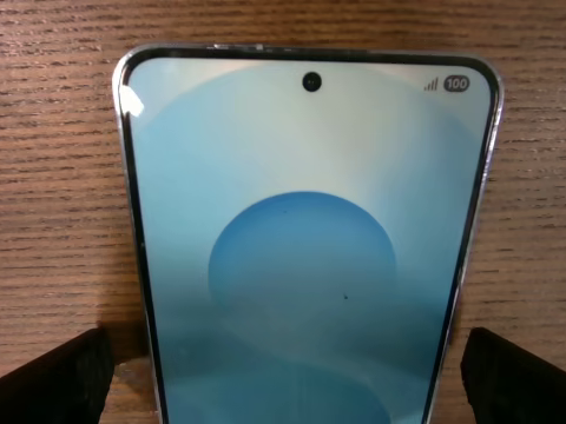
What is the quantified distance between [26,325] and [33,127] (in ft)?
0.167

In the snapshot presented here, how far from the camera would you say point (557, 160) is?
0.084m

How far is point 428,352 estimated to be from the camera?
0.316 feet

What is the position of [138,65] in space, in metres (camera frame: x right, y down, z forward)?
(-0.026, -0.027, 0.070)

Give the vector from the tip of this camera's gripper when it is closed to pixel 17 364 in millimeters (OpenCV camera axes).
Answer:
(-71, 6, 6)

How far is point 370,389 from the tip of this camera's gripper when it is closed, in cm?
2.6

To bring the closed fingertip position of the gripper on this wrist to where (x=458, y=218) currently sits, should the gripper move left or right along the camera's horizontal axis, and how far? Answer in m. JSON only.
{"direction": "right", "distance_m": 0.037}

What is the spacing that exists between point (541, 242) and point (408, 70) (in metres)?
0.056

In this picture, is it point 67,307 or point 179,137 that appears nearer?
point 179,137

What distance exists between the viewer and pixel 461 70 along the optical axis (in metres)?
0.073

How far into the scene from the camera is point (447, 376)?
4.16 inches

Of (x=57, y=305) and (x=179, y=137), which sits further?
(x=57, y=305)

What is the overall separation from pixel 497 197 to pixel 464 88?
28mm

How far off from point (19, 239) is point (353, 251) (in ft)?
0.248

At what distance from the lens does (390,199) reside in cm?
7.9

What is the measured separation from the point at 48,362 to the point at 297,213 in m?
0.056

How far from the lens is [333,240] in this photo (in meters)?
0.082

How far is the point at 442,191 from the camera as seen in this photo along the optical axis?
80 millimetres

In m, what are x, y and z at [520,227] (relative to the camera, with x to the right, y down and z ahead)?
(0.057, 0.004, 0.090)

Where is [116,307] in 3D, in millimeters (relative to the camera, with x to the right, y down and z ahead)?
(-41, 24, 95)

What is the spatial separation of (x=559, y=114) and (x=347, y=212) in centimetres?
5.1

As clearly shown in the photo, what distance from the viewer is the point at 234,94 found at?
0.233 ft

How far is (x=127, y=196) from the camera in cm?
8.4
